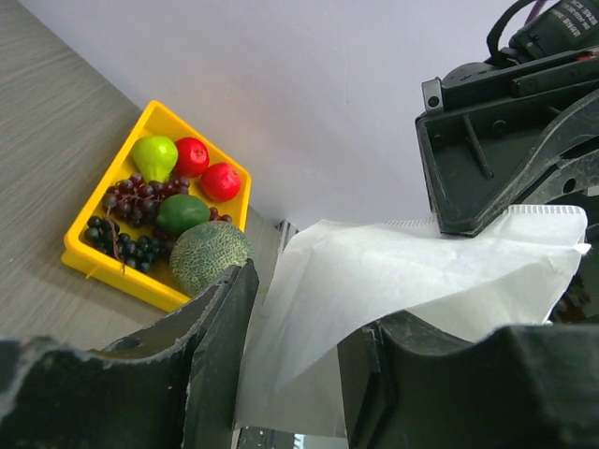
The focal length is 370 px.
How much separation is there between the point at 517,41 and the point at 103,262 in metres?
0.461

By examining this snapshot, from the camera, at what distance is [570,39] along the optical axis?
22.5 centimetres

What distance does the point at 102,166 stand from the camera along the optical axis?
1.936 ft

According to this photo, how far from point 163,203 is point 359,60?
448 millimetres

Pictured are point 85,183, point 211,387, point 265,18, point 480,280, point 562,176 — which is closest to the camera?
point 211,387

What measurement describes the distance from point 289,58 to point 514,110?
59.5 centimetres

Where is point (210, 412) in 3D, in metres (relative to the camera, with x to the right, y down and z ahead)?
(-0.019, 0.039, 0.077)

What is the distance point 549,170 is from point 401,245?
0.294ft

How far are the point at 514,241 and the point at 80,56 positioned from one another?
807 mm

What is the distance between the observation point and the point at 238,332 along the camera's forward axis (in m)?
0.114

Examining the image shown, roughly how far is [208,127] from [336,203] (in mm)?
345

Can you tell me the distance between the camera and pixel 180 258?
1.605 ft

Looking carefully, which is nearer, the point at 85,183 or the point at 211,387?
the point at 211,387

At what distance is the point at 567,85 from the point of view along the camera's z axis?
177 mm

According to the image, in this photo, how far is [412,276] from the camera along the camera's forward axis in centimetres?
12.4

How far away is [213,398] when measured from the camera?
0.080 m

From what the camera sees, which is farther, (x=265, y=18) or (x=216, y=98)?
(x=216, y=98)

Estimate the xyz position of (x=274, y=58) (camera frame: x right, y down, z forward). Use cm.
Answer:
(-4.9, -32.2, 70.2)

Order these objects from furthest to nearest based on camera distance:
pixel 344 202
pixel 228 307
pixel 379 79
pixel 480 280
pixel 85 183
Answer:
1. pixel 344 202
2. pixel 379 79
3. pixel 85 183
4. pixel 480 280
5. pixel 228 307

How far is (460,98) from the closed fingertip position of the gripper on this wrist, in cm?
14.0

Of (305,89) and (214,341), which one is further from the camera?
(305,89)

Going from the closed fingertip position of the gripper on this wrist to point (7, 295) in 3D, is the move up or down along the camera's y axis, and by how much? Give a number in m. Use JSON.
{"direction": "down", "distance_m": 0.058}

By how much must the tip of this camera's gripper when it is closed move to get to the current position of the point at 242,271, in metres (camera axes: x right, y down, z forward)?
(-0.017, -0.002, -0.019)

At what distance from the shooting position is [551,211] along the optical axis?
14.5 cm

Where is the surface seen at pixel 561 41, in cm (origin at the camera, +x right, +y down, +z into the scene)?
(16.3, -11.6, 22.7)

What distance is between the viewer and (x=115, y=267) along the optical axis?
0.446 m

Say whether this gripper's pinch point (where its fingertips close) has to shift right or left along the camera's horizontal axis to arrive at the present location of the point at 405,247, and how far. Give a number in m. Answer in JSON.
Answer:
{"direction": "right", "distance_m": 0.043}
